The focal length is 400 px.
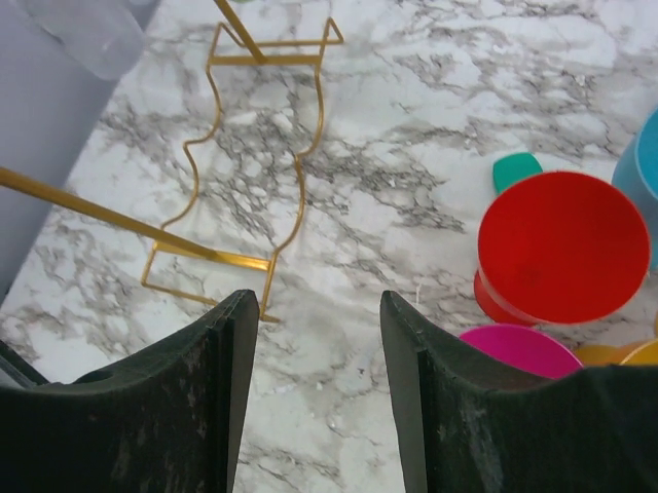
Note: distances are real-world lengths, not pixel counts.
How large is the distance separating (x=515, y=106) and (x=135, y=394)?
438 mm

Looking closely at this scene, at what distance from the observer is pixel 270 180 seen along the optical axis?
18.80 inches

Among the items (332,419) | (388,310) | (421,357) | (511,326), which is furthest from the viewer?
(332,419)

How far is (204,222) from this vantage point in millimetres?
496

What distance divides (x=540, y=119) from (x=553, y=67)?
5.8 cm

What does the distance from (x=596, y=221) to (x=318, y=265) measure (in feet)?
0.878

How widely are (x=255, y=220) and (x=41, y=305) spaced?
1.132 feet

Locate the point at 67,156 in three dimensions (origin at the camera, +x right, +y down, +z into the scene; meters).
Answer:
(-0.413, -0.145, 0.621)

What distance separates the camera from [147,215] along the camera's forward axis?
0.528 metres

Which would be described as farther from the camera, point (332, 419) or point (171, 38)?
point (171, 38)

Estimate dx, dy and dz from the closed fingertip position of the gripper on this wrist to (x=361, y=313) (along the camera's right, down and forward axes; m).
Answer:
(0.035, 0.046, 0.260)

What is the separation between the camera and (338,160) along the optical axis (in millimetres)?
455

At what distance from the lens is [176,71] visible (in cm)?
56.8

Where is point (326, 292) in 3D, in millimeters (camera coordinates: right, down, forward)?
(-6, 45, 426)

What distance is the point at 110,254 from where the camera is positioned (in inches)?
21.02

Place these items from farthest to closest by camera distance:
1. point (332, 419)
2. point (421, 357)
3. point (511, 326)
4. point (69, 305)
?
1. point (69, 305)
2. point (332, 419)
3. point (511, 326)
4. point (421, 357)

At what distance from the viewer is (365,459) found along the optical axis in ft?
1.240

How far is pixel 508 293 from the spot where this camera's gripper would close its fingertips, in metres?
0.138

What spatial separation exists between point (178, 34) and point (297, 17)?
7.59 inches

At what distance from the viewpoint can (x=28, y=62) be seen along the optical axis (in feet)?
1.766

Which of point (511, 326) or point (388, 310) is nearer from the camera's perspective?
point (388, 310)

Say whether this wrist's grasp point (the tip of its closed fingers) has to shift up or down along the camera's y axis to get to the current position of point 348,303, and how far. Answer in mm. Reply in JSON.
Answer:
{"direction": "down", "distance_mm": 36}

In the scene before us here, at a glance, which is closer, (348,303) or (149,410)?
(149,410)

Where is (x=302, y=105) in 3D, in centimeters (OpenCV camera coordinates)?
(-3.6, -17.5, 48.7)

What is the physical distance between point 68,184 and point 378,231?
478 millimetres

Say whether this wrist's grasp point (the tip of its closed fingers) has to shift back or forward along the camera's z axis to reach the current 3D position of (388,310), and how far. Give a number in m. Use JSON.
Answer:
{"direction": "back", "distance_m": 0.022}

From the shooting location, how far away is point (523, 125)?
397 mm
